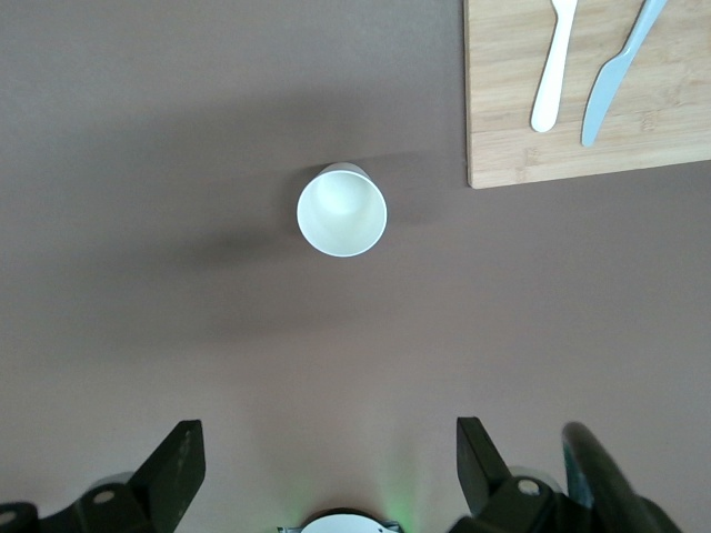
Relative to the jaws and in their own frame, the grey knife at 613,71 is 239 millimetres to the right, 208 millimetres up and 236 millimetres forward.
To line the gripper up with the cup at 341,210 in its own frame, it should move 3 millimetres to the left and 86 millimetres up.
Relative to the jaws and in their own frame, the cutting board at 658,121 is 294 millimetres to the right, 169 millimetres up and 253 millimetres forward.
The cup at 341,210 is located 301 millimetres from the end effector's fingertips.
